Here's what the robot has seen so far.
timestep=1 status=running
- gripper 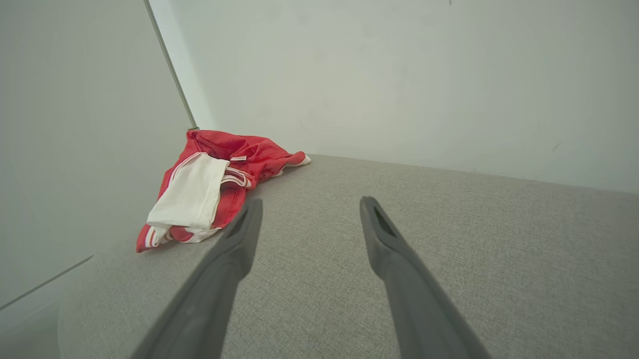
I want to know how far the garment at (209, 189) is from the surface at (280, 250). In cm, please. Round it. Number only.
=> 17
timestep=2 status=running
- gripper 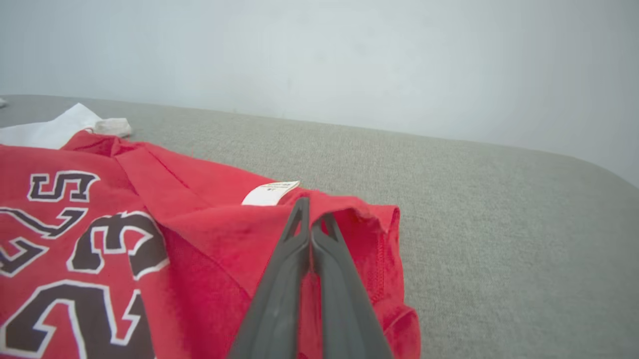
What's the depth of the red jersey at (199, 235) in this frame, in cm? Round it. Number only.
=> 13
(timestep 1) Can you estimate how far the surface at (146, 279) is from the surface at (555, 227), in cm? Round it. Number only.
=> 44
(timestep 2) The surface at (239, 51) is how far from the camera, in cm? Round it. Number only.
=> 42
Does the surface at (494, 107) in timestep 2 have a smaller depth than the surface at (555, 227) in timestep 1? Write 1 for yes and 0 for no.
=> 0
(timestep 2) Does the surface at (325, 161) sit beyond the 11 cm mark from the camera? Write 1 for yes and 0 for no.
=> 1
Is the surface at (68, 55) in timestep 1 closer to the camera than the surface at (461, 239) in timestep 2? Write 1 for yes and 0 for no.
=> 0
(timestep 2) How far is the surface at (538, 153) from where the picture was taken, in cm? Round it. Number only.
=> 30
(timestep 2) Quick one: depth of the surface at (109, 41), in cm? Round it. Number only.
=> 44
